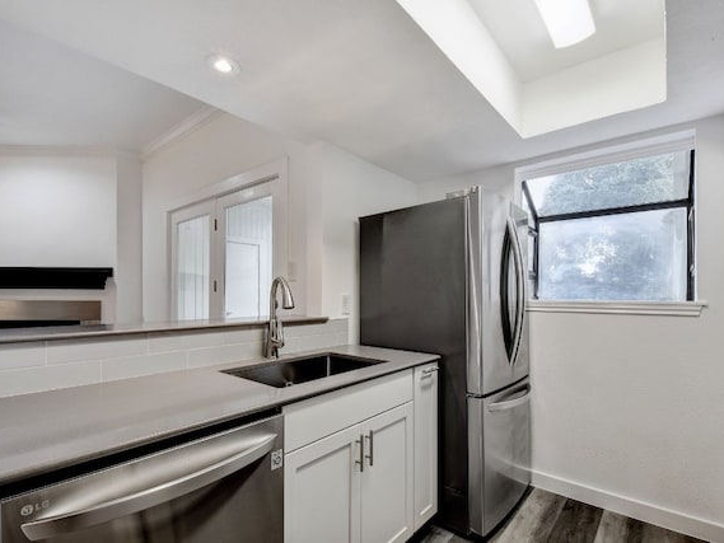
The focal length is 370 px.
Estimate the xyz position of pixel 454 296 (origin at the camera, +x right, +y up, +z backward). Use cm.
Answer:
(48, -13, -194)

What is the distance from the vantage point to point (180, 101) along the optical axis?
2.91 meters

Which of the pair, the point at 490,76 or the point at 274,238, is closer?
the point at 490,76

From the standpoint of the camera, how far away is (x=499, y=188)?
2610 mm

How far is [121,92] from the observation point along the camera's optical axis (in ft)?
8.92

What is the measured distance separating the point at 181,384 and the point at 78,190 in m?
3.58

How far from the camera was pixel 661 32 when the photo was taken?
71.5 inches

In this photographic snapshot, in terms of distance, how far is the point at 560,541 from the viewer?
6.00 feet

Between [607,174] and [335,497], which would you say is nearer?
[335,497]

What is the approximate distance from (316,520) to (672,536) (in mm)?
1862

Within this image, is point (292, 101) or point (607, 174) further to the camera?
point (607, 174)

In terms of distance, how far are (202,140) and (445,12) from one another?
2.52 meters

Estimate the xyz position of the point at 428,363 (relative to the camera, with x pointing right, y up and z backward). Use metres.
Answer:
(0.33, -0.46, -1.90)

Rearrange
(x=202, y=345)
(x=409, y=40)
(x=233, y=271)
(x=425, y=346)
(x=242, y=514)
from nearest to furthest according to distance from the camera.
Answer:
(x=242, y=514) < (x=409, y=40) < (x=202, y=345) < (x=425, y=346) < (x=233, y=271)

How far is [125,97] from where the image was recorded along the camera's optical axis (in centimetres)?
280

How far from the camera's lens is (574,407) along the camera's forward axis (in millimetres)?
2244

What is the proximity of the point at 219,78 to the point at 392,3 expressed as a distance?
820 millimetres

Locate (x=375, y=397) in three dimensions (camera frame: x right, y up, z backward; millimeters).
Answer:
(57, -522, -1553)

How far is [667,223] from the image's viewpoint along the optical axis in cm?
219

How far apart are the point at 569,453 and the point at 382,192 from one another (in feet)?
6.56

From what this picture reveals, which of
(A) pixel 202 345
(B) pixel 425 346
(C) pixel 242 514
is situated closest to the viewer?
(C) pixel 242 514

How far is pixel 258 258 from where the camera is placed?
9.13 feet

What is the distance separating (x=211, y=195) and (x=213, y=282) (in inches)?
29.1
